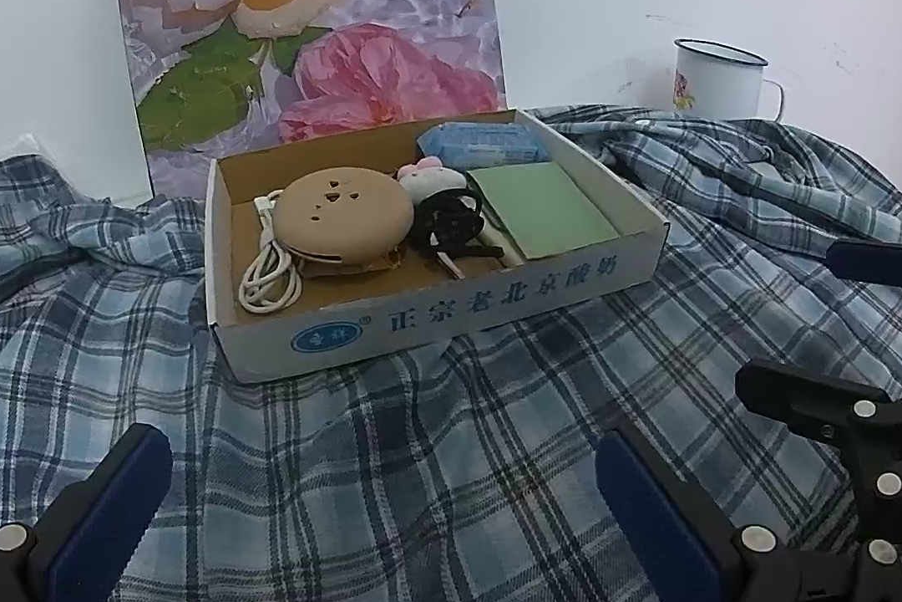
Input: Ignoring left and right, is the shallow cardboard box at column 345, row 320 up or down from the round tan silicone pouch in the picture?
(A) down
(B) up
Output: (A)
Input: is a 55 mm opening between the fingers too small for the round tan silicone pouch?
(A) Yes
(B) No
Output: (A)
